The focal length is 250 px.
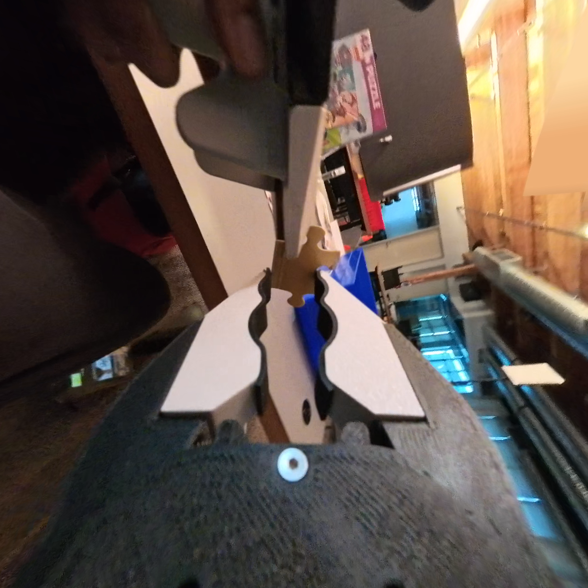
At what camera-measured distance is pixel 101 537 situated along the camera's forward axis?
0.134 ft

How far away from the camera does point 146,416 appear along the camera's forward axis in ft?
0.204

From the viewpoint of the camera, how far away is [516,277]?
387.7 cm

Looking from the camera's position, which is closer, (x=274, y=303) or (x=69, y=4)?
(x=69, y=4)

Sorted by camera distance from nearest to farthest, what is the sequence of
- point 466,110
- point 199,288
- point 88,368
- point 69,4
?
point 69,4
point 199,288
point 466,110
point 88,368

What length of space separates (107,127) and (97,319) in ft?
0.721

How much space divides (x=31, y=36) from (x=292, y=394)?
0.388m

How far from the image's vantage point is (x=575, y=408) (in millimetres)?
3955

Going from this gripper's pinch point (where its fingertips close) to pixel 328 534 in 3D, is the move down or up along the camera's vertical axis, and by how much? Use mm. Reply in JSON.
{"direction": "down", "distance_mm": 55}

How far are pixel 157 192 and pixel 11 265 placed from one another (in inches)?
5.28

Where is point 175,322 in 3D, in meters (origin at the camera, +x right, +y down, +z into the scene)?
(-0.462, 0.109, 0.961)

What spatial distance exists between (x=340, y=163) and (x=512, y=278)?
151.61 inches

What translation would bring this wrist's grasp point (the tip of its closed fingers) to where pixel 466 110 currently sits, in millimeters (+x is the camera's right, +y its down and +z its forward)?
(423, -436, 453)

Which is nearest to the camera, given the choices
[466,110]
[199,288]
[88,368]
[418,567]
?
[418,567]

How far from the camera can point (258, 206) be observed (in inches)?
14.09

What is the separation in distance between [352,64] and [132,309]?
624 mm

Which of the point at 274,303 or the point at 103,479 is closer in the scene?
the point at 103,479

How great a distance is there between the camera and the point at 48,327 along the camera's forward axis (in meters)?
0.236

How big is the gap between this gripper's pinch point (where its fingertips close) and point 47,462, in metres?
0.871

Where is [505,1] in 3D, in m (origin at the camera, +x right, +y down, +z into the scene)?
(2.975, -4.114, 3.476)

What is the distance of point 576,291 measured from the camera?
11.749ft

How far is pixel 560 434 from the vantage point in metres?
3.967

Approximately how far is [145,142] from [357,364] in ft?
0.823

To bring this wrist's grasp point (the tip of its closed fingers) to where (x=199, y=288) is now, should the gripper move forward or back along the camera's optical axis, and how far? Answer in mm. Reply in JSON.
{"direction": "forward", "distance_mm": 104}

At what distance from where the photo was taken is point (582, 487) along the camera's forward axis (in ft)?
11.846

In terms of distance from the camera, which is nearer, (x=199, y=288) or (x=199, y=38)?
(x=199, y=38)

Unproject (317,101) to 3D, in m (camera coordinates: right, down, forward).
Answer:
(0.009, -0.073, 0.094)
